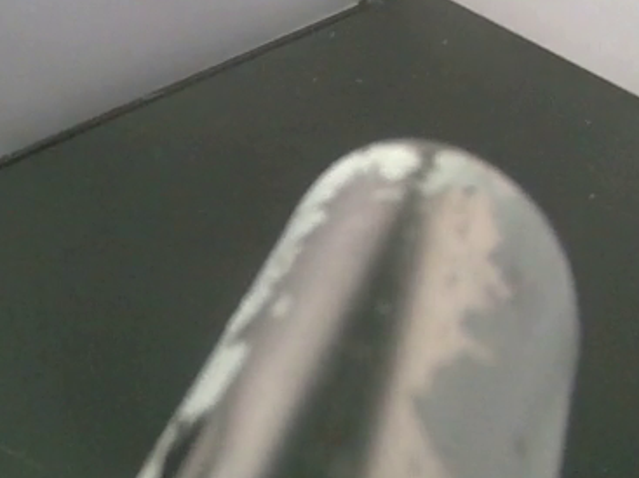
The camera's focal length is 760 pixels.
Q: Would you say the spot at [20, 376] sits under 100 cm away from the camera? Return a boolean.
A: true
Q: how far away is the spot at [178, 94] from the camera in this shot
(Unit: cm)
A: 58.5 cm
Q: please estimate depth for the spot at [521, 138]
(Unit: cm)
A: 54.2 cm
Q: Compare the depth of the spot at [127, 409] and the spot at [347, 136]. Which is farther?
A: the spot at [347, 136]
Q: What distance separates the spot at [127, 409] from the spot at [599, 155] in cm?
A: 35.6 cm
